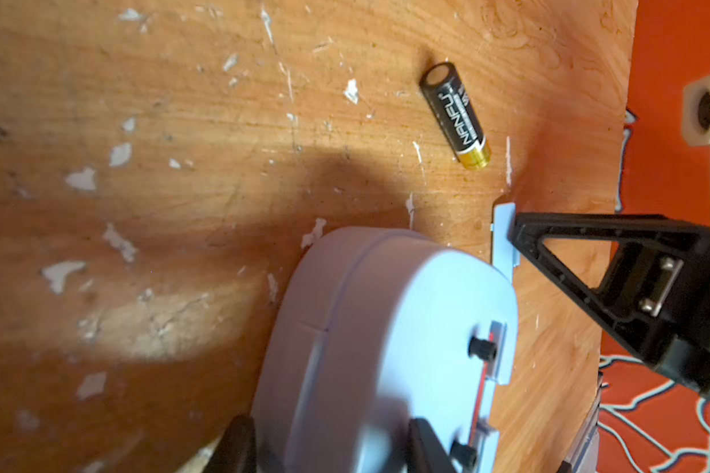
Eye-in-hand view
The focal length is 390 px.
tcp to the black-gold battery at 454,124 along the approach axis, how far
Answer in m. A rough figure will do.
0.09
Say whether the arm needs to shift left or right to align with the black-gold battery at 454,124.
right
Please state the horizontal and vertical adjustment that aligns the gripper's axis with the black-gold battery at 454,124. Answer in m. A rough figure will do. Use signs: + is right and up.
(0.05, 0.05)
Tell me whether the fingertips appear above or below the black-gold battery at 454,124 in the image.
below
